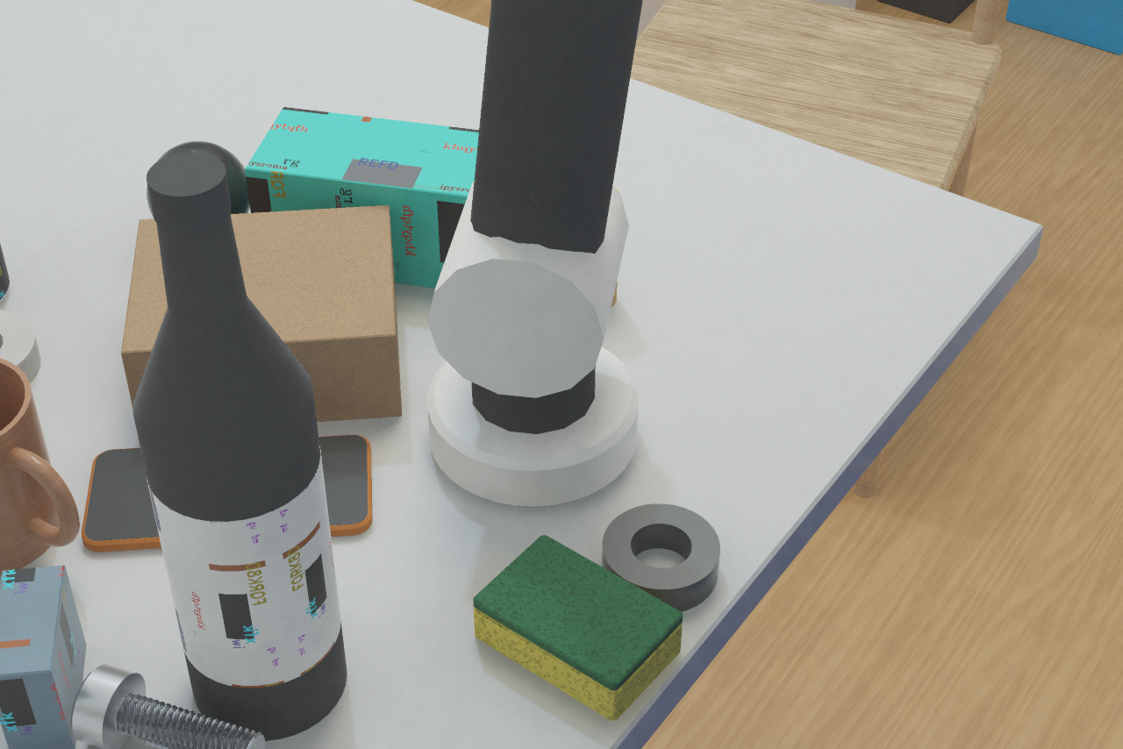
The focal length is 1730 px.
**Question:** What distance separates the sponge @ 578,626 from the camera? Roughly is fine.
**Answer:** The distance between the lens and the sponge @ 578,626 is 85 cm.

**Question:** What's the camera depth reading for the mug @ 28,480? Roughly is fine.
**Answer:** Seen from the camera, the mug @ 28,480 lies at a depth of 89 cm.

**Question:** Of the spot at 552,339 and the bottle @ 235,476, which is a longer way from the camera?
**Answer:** Of the pair the spot at 552,339 and the bottle @ 235,476, the one farther out is the spot at 552,339.

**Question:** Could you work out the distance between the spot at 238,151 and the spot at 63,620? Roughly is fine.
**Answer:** As the crow flies, the spot at 238,151 to the spot at 63,620 is 48 cm.

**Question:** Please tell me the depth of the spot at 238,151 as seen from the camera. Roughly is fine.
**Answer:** From where the picture was taken, the spot at 238,151 is about 122 cm away.

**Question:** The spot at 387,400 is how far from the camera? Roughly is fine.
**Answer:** The camera is separated from the spot at 387,400 by 100 cm.

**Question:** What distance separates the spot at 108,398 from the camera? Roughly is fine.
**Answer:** Looking through the camera, the spot at 108,398 is about 102 cm away.

